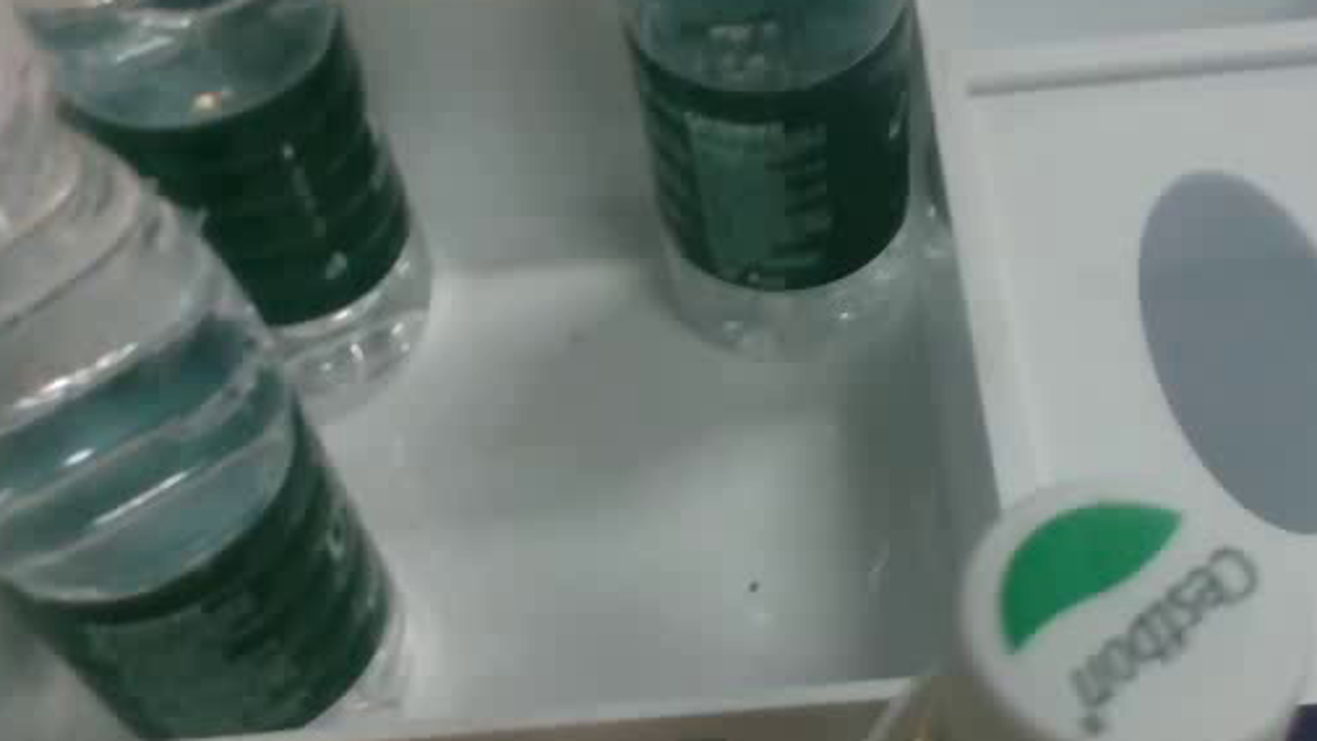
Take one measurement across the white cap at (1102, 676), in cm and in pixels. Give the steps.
Real size ≈ 2.9 cm
Endpoints: (960, 650), (1291, 712)
Size in the image = √((1291 − 960)² + (712 − 650)²) = 337 px
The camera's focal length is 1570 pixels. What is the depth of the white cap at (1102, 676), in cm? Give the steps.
Distance from the camera = focal length × real size / size in the image = 1570 × 2.9 / 337 = 13.5 cm
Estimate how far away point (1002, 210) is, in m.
0.326
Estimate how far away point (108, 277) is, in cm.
22.8
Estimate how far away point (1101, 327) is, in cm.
31.0
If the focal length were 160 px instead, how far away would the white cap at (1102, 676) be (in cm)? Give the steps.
Distance from the camera = focal length × real size / size in the image = 160 × 2.9 / 337 = 1.4 cm
